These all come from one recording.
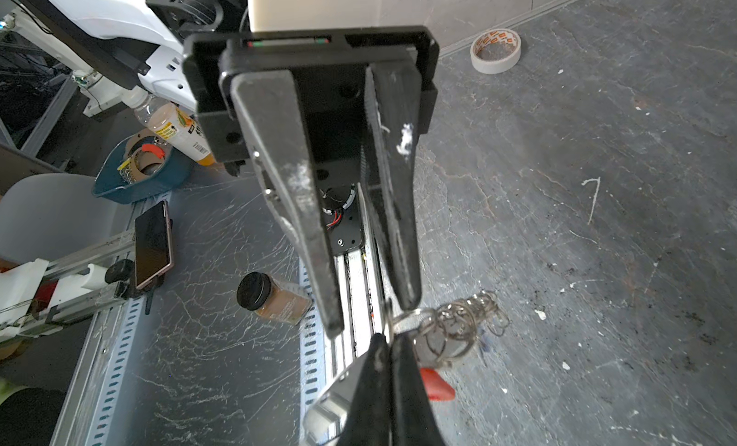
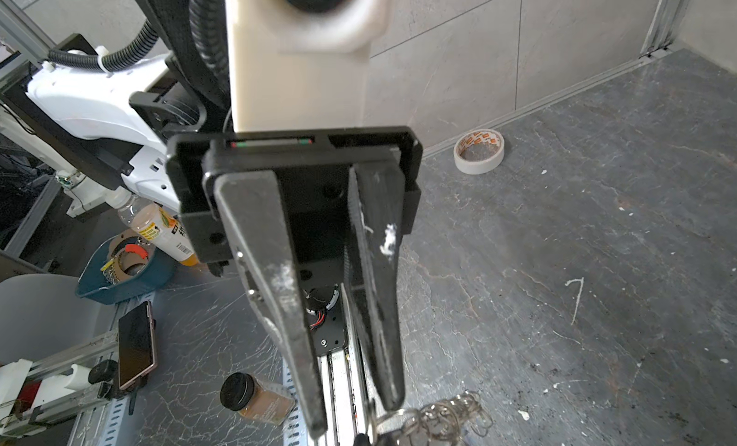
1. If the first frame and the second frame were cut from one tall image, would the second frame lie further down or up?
up
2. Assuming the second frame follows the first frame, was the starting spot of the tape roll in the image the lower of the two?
no
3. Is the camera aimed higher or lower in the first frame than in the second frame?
lower
